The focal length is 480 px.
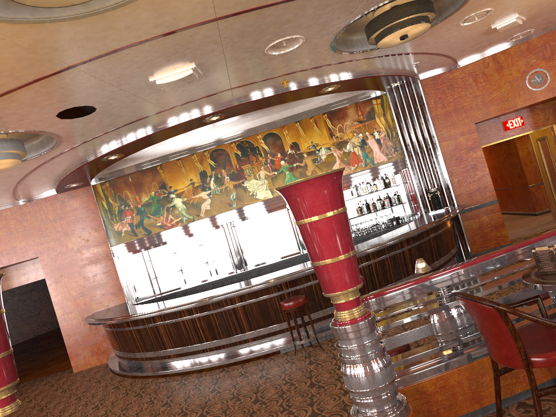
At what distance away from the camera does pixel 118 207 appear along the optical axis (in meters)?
9.91

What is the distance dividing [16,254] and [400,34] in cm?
827

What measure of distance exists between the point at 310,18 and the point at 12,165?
413 cm

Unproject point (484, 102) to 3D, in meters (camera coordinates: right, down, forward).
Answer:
(3.89, -2.13, 9.10)

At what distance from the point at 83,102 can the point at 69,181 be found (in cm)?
405

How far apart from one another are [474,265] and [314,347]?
399 centimetres

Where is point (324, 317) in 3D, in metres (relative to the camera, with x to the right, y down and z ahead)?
(0.67, 1.47, 6.92)

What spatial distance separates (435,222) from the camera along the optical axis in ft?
25.0

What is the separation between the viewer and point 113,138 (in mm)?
6895

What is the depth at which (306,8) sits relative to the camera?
4.40m

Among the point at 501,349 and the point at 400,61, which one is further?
the point at 400,61

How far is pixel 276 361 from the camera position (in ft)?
21.1

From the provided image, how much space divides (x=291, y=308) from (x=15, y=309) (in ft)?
55.4

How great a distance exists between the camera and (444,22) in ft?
20.1

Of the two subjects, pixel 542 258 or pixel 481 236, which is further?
pixel 481 236

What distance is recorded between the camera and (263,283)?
21.8 feet

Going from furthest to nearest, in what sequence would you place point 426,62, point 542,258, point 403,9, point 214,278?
point 214,278
point 426,62
point 403,9
point 542,258

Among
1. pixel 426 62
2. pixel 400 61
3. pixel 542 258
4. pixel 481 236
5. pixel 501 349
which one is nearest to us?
pixel 501 349

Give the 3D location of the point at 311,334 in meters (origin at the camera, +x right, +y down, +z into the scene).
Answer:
(0.45, 1.62, 6.51)

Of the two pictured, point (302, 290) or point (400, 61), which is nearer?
point (302, 290)

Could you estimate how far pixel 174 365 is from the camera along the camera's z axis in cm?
745

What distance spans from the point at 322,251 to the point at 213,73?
359 centimetres

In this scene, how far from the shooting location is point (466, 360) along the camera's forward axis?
9.37 feet
